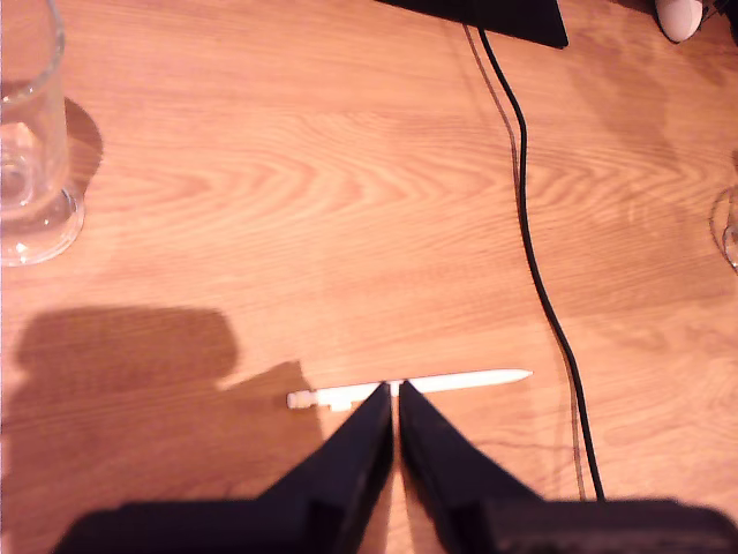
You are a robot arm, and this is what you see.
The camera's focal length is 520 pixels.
<question>The pen at [461, 379]: less than 20 cm from camera?
[A] No
[B] Yes</question>
<answer>A</answer>
<question>Which lies at a shorter distance from the camera: pixel [201, 266] or pixel [481, 338]?
[A] pixel [481, 338]
[B] pixel [201, 266]</question>
<answer>B</answer>
<question>Could you check which is nearer to the camera, pixel [191, 362] or pixel [693, 28]?
[A] pixel [191, 362]
[B] pixel [693, 28]</question>
<answer>A</answer>
<question>Give the 3D distance separating pixel [662, 382] and the pen at [461, 379].
[A] 10.1 cm
[B] 16.1 cm
[C] 6.4 cm</question>
<answer>B</answer>
<question>Pixel [376, 360] closer than pixel [633, 372]?
[A] Yes
[B] No</question>
<answer>A</answer>
<question>Give me the depth of pixel [662, 382].
[A] 23.5 cm
[B] 35.9 cm</question>
<answer>B</answer>
